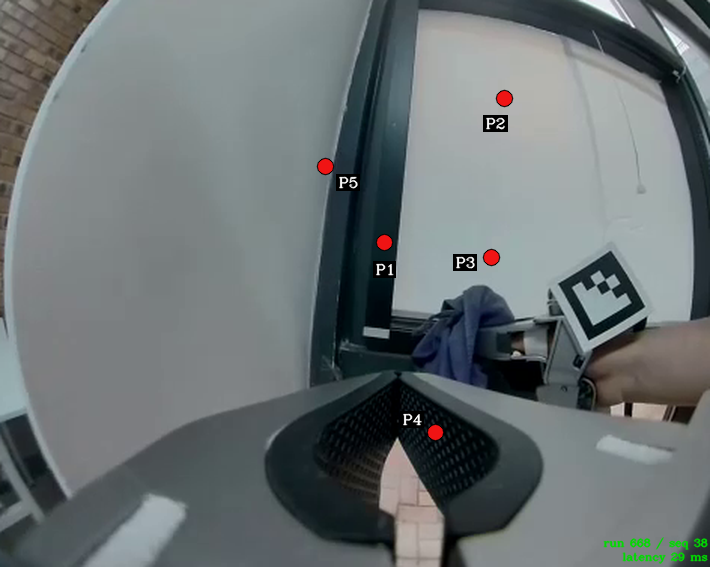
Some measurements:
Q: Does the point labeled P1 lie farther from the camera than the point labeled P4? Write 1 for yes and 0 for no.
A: 1
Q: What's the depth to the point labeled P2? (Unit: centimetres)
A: Depth: 29.8 cm.
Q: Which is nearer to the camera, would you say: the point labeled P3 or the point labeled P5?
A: The point labeled P5 is closer to the camera.
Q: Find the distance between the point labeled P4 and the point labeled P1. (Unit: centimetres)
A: Approximately 23.1 cm.
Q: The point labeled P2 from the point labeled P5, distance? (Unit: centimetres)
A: My estimate is 38.3 cm.
